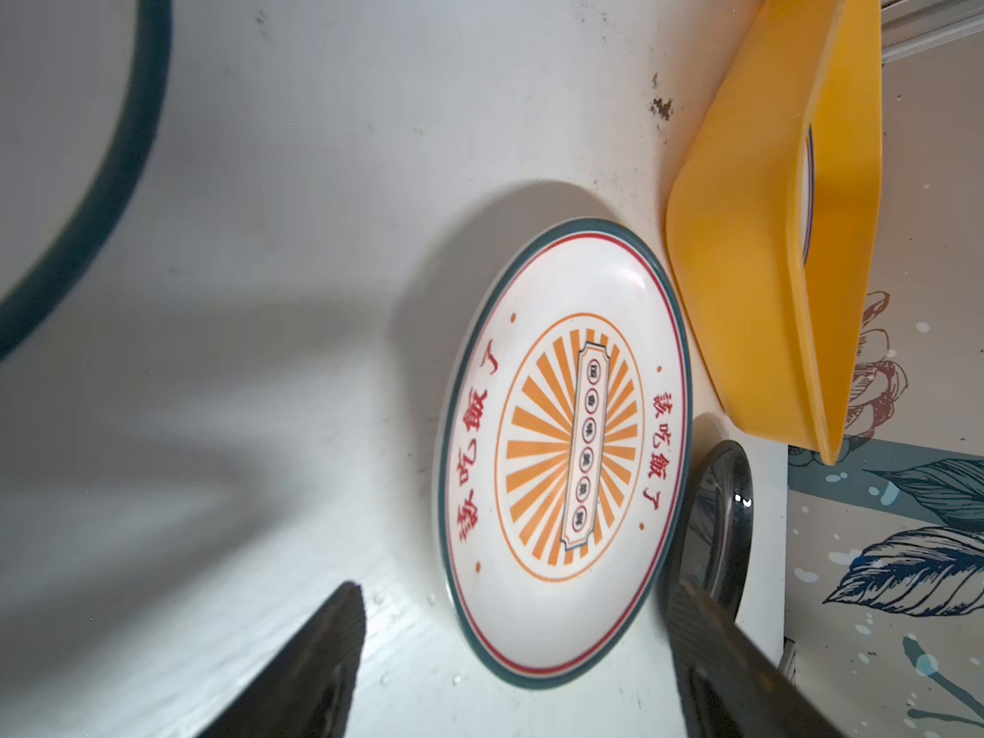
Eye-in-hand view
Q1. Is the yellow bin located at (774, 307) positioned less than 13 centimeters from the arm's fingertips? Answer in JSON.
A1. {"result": false}

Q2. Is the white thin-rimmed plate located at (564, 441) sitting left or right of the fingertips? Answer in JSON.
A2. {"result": "right"}

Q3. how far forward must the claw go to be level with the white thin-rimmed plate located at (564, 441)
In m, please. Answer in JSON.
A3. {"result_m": 0.089}

